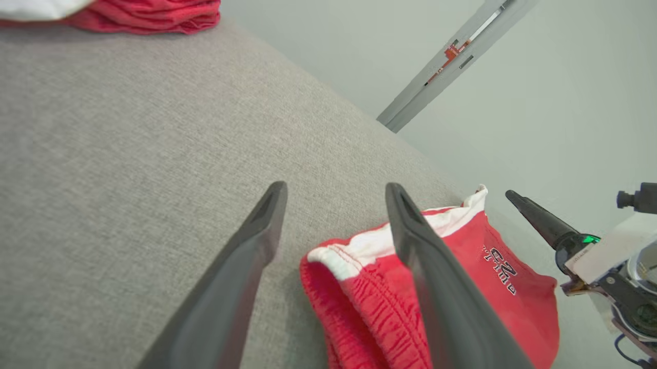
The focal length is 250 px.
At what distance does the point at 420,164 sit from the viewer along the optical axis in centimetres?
35.9

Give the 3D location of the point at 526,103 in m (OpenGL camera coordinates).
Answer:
(0.483, 0.173, -0.601)

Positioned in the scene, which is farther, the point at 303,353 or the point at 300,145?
the point at 300,145

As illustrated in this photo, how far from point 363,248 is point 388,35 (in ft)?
1.81

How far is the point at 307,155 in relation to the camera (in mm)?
220

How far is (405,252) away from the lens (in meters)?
0.08

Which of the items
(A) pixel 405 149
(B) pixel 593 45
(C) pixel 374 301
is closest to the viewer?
(C) pixel 374 301

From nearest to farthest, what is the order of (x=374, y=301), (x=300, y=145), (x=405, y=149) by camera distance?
1. (x=374, y=301)
2. (x=300, y=145)
3. (x=405, y=149)

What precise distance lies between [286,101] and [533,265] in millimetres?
428

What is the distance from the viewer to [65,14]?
0.481ft

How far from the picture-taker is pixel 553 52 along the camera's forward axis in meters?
0.52

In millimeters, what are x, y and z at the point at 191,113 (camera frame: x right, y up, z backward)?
(-100, 45, -179)

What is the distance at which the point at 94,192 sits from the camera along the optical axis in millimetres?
119

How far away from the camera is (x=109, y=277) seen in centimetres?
10.5

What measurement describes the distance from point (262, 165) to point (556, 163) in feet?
2.81

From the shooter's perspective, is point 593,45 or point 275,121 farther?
point 593,45

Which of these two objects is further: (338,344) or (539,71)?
(539,71)

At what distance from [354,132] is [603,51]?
0.63m

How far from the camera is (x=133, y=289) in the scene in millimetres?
107

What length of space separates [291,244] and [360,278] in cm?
5.6

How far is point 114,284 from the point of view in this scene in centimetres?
10.5

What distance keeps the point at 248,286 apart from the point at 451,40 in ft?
2.13

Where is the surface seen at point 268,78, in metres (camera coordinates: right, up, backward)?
(-0.065, 0.102, -0.264)
